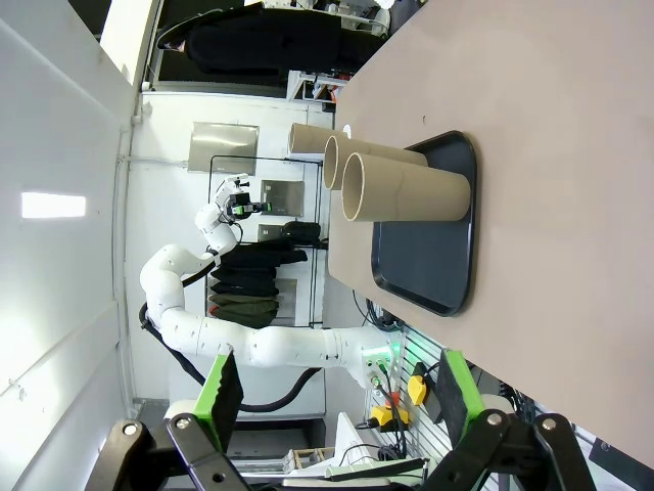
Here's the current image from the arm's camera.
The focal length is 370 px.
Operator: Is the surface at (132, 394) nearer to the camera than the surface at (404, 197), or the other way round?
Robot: surface at (404, 197)
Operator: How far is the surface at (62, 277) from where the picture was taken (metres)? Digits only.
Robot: 2.40
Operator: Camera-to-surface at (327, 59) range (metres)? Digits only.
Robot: 2.22
